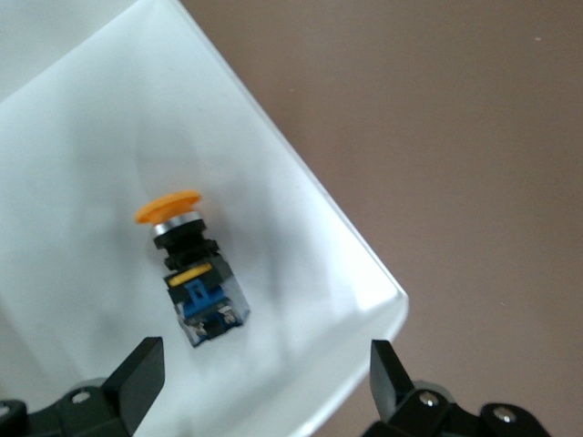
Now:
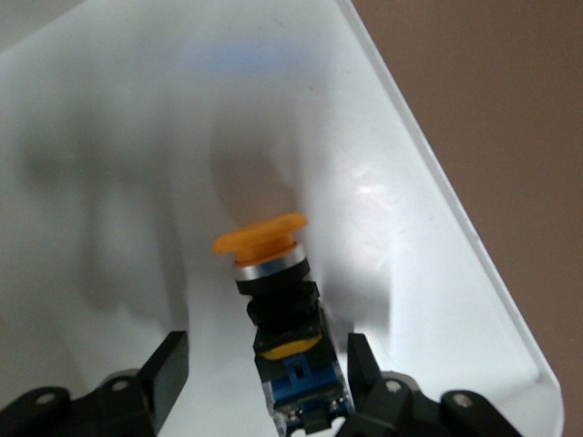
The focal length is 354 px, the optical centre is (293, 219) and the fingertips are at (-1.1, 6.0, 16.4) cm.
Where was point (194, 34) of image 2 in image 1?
[120, 83]
